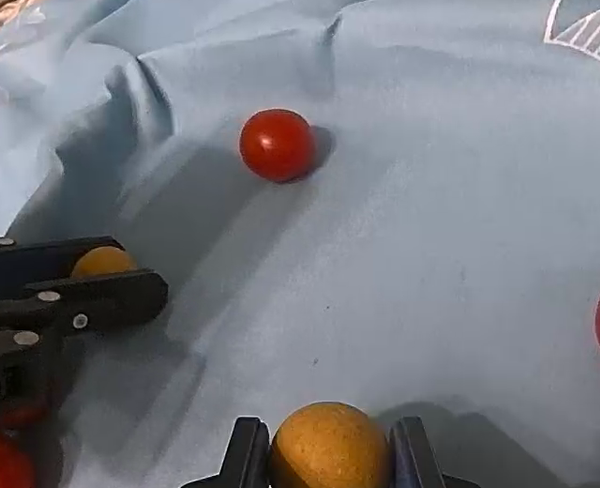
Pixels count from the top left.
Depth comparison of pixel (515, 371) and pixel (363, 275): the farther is pixel (363, 275).
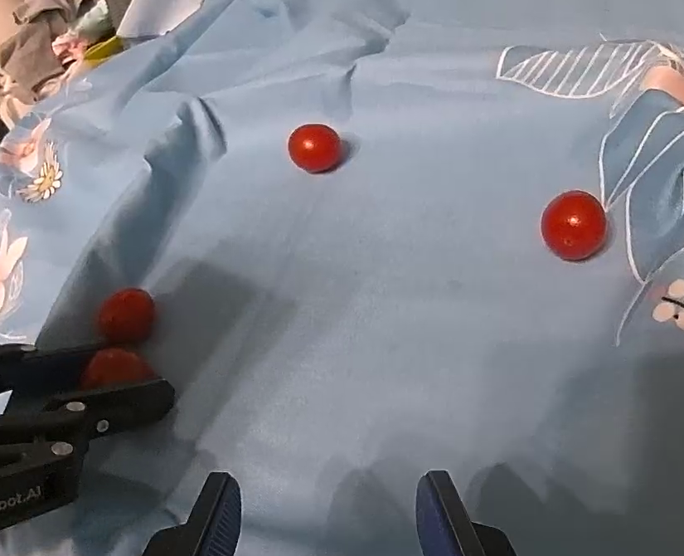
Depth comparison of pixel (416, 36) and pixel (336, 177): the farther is pixel (416, 36).
